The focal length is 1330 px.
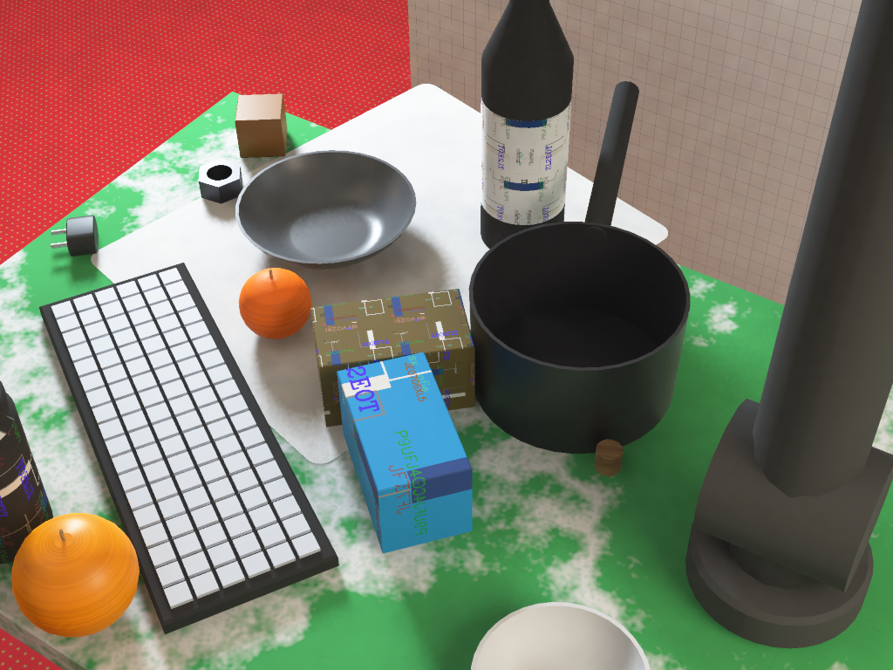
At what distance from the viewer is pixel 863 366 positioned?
30.20 inches

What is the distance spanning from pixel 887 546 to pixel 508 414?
0.964 feet

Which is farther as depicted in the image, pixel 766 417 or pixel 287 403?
pixel 287 403

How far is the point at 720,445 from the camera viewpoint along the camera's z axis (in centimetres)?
86.0

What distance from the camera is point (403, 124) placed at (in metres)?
1.35

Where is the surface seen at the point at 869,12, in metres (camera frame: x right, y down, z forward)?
(0.210, -0.160, 0.661)

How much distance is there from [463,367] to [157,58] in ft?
6.12

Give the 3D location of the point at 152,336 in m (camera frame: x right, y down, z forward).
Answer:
(-0.246, 0.001, 1.109)

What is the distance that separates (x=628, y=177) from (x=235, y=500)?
2.645 ft

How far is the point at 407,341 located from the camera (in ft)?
3.36

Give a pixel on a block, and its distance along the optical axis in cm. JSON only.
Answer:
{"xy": [261, 126], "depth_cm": 128.4}

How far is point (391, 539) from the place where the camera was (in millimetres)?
956

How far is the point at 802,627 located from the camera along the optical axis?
883 millimetres

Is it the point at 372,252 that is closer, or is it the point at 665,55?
the point at 372,252

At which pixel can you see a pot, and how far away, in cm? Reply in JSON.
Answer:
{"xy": [579, 320], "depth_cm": 113.2}

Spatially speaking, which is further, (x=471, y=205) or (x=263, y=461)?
(x=471, y=205)

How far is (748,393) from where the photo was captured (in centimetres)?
107.5

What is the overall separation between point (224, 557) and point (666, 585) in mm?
314

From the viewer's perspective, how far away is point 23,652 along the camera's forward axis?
170.1 cm
